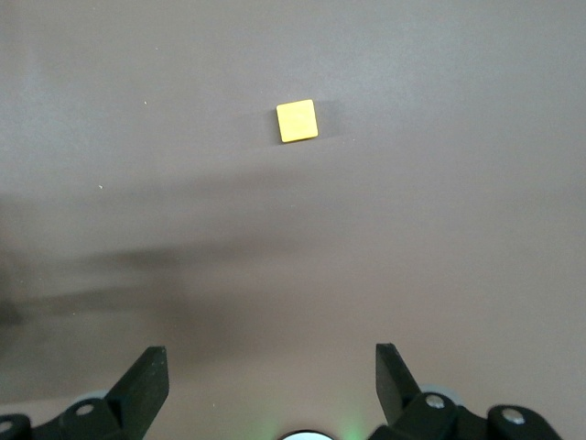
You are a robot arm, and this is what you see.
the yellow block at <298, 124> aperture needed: 5 cm
